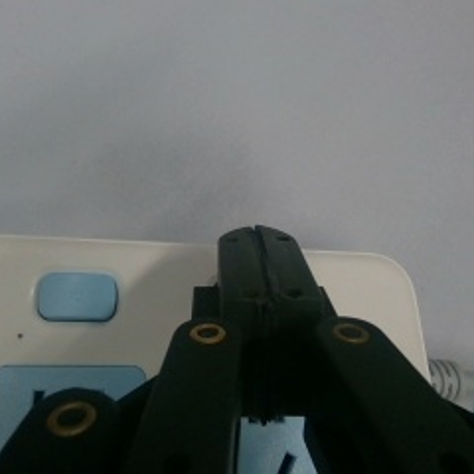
Query: Do you know how wide the blue switch button is? Give it in centimetres.
Result: Roughly 1.1 centimeters.
Query: What's the distance to the socket from the camera position? Give it in centimetres.
Result: Roughly 9.4 centimeters.
Query: Need the blue switch button's length. Give it in centimetres.
Result: Roughly 1.9 centimeters.
Query: Guess how far the blue switch button is from the lens. Give it in centimetres.
Result: Roughly 10.2 centimeters.
